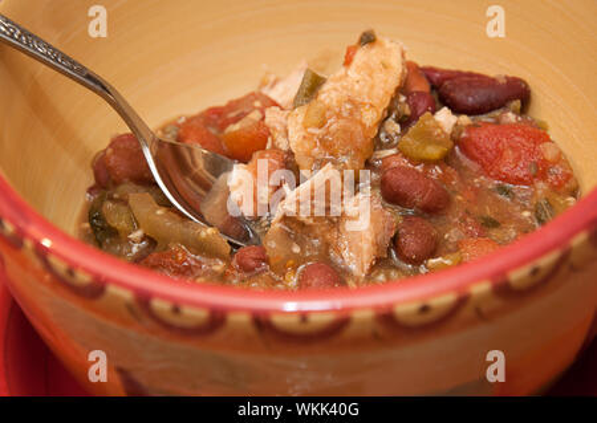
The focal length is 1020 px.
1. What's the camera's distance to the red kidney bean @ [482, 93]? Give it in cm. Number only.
22.7
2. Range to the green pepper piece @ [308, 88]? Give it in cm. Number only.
23.1
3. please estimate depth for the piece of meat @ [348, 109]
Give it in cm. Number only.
22.0
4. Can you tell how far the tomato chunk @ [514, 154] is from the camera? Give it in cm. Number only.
21.9
